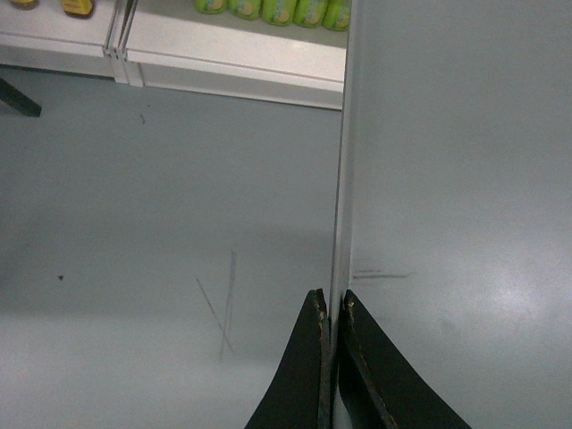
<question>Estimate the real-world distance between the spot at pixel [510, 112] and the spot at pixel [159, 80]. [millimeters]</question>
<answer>1146 millimeters</answer>
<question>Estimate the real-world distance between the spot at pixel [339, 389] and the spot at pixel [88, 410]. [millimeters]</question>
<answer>933 millimeters</answer>
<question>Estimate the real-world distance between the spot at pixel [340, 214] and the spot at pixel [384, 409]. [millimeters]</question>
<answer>54 millimeters</answer>
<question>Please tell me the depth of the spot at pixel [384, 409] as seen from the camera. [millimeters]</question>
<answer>64 millimeters</answer>
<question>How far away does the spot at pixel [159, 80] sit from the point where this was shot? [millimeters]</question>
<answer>1092 millimeters</answer>
